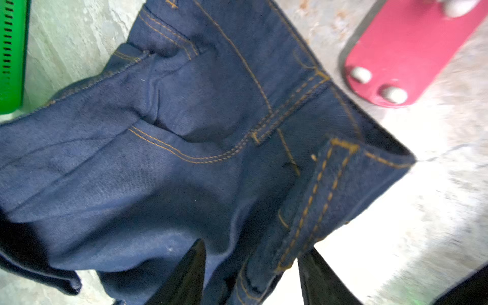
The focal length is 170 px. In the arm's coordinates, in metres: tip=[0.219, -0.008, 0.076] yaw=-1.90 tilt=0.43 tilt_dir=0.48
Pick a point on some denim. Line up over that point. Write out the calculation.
Denim: at (214, 142)
Going straight down, the gripper lands at: (272, 193)
Error right in the picture ≈ -0.053 m
Error up in the picture ≈ 0.045 m
Picture right, in the arm's axes = (cos(yaw), sin(yaw)) = (cos(-1.90), sin(-1.90)) = (-0.323, -0.946)
Picture up, in the arm's axes = (-sin(yaw), cos(yaw)) = (0.946, -0.323)
Move = error right × picture right + error up × picture up = -0.053 × (-0.323, -0.946) + 0.045 × (0.946, -0.323) = (0.060, 0.036) m
New position = tip + move = (0.219, -0.008) + (0.060, 0.036) = (0.279, 0.028) m
Length of the move = √(0.060² + 0.036²) = 0.070 m
Lined up before moving (within 0.02 m)? 0.070 ≥ 0.02, so no
